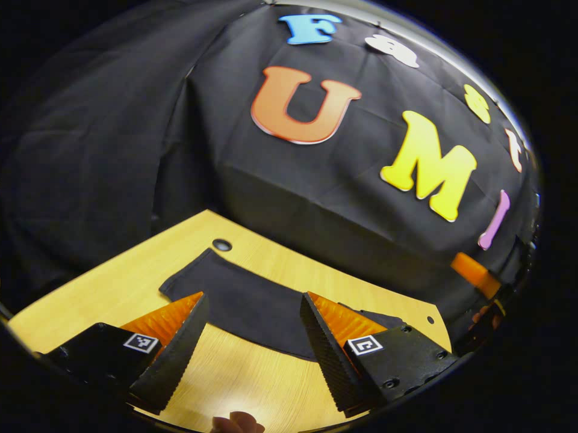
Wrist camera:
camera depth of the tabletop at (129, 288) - 217 mm
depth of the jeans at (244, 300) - 325 mm
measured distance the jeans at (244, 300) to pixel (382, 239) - 468 mm
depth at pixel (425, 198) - 519 mm
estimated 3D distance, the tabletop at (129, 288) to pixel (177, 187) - 493 mm
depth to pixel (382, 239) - 572 mm
